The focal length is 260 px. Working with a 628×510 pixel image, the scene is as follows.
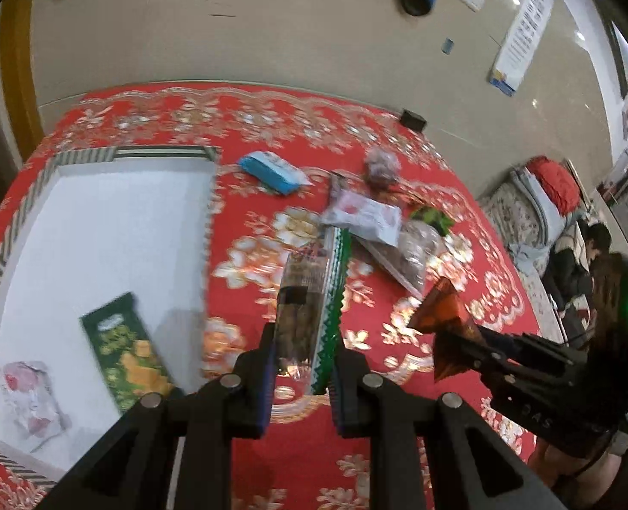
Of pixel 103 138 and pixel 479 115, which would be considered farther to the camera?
pixel 479 115

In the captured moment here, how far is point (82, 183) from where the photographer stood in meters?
0.208

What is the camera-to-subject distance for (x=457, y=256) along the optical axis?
0.345 m

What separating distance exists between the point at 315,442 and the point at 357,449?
36 mm

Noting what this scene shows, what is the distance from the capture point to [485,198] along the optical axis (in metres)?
1.133

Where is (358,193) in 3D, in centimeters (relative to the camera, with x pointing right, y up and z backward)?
(6.1, 8.3, -34.6)

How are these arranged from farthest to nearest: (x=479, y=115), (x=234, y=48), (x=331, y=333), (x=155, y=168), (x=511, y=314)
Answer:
(x=479, y=115) > (x=234, y=48) > (x=511, y=314) > (x=155, y=168) > (x=331, y=333)

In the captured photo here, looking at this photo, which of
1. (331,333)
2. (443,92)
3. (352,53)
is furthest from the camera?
(443,92)

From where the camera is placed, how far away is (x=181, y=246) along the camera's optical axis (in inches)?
8.44

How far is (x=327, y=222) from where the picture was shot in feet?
0.871

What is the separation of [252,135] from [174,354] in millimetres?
313

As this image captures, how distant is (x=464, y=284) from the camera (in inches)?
12.51

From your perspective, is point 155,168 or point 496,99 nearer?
point 155,168

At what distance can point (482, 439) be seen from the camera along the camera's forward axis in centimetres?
4.8

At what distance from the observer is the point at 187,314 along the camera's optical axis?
183mm

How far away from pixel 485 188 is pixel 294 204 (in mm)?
1224

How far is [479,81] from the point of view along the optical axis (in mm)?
581

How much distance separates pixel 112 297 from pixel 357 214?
0.799ft

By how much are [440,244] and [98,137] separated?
501 millimetres

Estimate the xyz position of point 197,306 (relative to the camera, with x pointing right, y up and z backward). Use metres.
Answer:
(-0.091, -0.040, -0.189)

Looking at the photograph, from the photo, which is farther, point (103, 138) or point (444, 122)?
point (444, 122)

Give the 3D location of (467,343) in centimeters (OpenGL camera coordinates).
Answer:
(10.5, -5.8, -14.9)

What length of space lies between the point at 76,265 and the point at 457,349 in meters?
0.320
